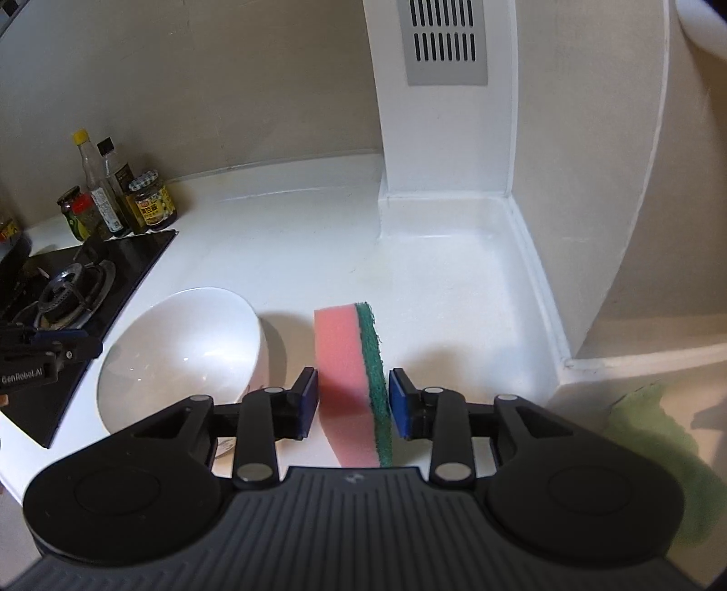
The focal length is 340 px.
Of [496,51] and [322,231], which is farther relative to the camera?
[322,231]

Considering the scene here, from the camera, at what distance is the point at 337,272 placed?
37.5 centimetres

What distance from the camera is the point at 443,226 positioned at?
379 mm

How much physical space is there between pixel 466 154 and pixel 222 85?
1.229 feet

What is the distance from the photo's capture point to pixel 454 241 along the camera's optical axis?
38.2 cm

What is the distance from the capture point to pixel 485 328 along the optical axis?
292mm

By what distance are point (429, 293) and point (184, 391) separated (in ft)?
0.836

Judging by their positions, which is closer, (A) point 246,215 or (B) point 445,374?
(B) point 445,374

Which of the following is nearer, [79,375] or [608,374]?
[608,374]

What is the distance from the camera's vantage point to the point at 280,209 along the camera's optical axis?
0.493m

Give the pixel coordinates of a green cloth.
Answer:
(658,449)

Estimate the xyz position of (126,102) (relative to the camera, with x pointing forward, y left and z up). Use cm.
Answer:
(41.6, 41.3, 34.7)

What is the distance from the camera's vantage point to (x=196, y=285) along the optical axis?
1.310 feet

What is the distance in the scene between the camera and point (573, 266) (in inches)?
7.63

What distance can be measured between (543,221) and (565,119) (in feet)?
0.316

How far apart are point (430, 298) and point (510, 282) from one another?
8.5 centimetres

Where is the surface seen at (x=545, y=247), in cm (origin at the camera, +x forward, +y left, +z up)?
(25.0, -15.3, 4.2)

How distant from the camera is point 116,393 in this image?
0.753ft
